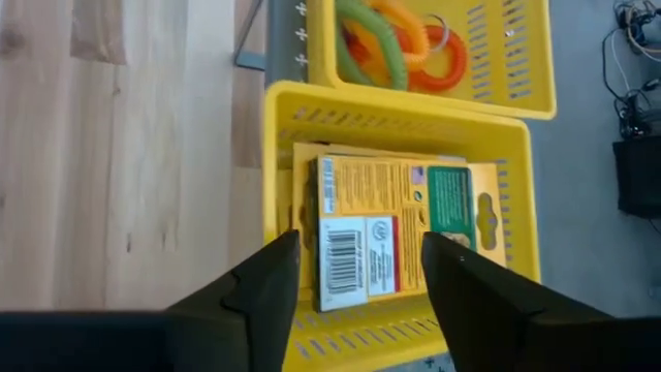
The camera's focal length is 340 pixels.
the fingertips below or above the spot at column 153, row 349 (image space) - Above.
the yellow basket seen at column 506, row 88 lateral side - Right.
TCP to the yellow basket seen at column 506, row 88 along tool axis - 5 in.
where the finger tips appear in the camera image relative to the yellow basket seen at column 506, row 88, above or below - Below.
